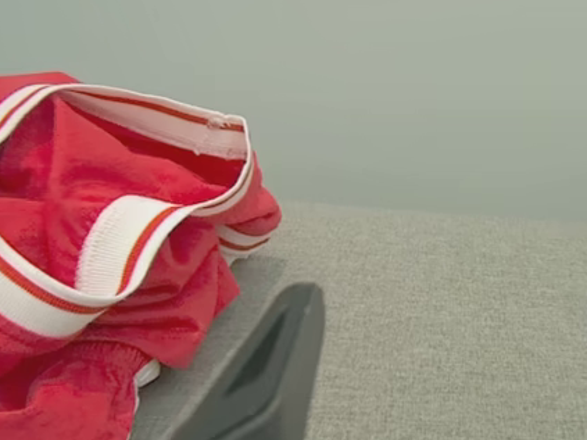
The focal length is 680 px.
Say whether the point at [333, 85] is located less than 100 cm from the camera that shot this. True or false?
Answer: True
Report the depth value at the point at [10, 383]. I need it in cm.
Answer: 25.2 cm
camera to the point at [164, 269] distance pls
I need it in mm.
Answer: 282 mm
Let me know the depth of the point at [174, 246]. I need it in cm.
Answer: 29.5 cm
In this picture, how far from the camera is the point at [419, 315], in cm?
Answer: 33.9 cm
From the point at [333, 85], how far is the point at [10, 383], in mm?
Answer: 551 mm
